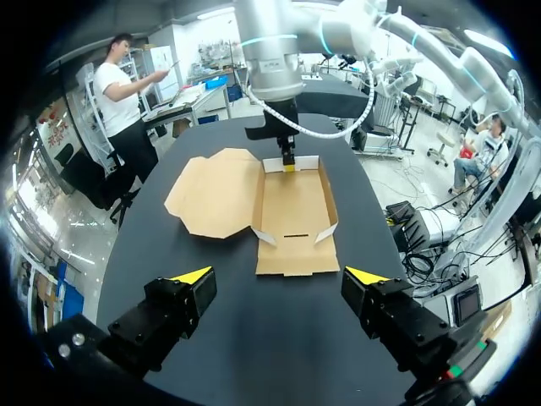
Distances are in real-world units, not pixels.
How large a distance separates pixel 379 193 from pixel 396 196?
18.0cm

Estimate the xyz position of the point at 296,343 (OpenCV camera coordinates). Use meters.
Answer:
(0.027, 0.204, 0.212)

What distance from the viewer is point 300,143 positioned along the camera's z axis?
0.54 metres

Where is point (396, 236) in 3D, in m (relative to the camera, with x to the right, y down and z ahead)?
(0.793, 0.183, 1.001)

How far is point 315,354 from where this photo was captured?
197 mm

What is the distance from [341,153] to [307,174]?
155 mm

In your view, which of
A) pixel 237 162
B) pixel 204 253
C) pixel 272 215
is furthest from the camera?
pixel 237 162

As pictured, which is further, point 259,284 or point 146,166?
point 146,166

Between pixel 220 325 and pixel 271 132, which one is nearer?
pixel 220 325

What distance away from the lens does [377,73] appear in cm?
133.3

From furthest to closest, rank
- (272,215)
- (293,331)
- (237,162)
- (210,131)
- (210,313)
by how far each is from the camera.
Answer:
(210,131) > (237,162) > (272,215) > (210,313) > (293,331)

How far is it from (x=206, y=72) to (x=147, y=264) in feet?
14.59

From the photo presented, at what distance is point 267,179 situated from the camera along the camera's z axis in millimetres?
439

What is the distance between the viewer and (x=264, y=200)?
396mm

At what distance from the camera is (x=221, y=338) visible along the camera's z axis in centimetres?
21.8

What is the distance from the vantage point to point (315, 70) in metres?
2.71

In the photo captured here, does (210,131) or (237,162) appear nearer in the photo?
(237,162)

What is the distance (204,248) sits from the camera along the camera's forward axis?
0.33m

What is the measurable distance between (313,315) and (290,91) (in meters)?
0.37

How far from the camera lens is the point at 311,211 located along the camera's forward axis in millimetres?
368

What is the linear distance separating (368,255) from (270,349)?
0.24 metres

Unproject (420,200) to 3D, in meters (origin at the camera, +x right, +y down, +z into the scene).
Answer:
(1.361, -0.081, 1.303)

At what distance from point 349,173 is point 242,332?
435 millimetres
